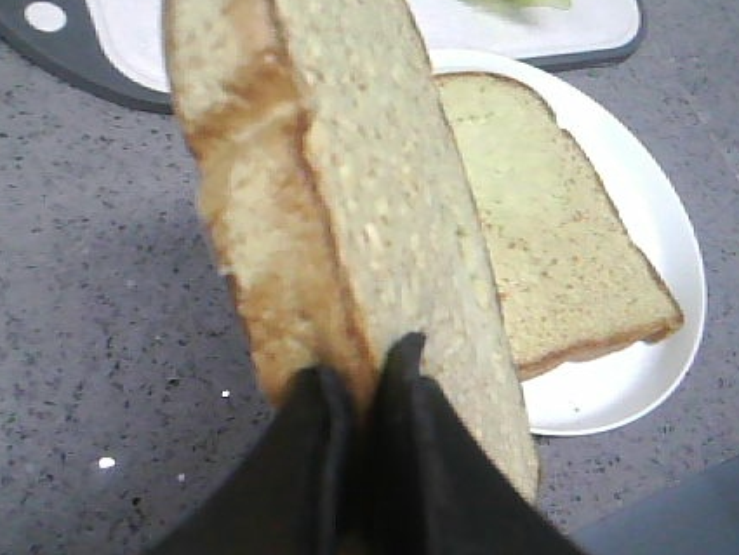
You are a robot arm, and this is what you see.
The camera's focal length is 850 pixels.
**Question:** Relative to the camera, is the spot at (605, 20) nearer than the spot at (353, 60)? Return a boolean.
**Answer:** False

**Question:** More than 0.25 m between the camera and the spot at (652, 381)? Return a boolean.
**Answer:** True

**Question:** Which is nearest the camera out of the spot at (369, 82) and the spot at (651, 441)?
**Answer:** The spot at (369, 82).

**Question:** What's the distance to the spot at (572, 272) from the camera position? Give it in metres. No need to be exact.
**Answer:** 0.35 m.

